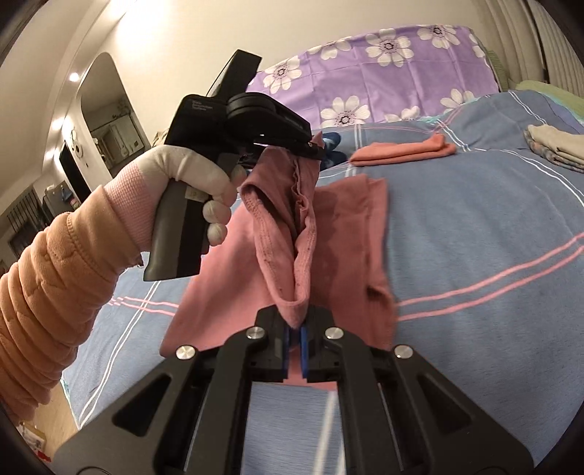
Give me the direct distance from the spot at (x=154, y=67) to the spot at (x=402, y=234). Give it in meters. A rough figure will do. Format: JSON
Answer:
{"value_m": 2.03}
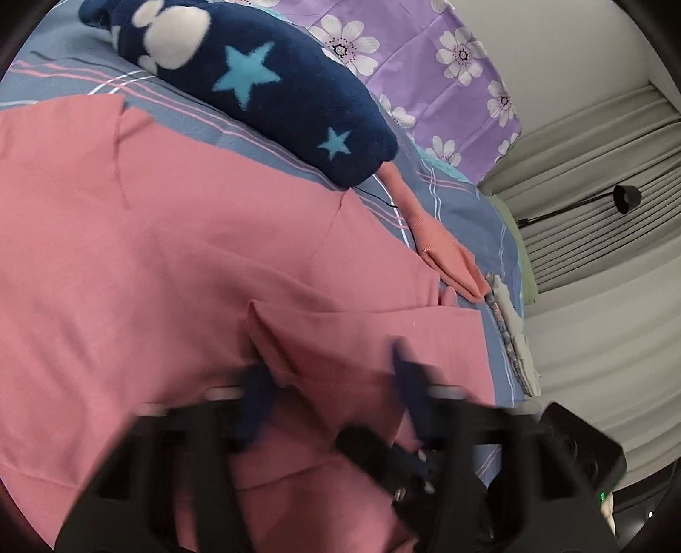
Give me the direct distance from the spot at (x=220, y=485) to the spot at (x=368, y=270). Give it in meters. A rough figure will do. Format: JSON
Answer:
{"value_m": 0.16}
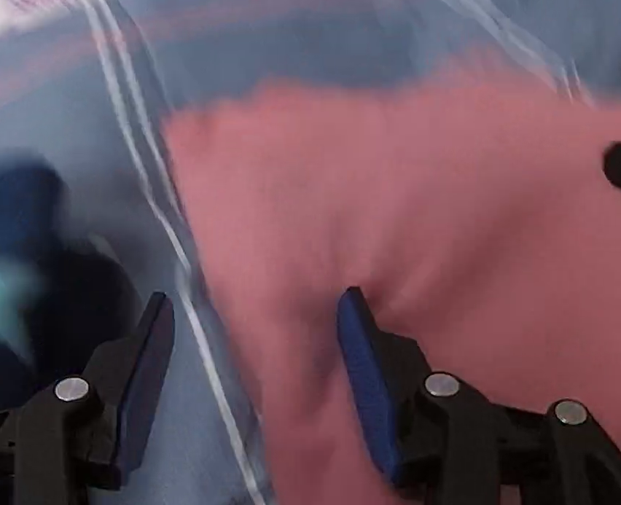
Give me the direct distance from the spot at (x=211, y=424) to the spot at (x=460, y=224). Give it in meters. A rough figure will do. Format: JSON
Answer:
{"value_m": 0.10}
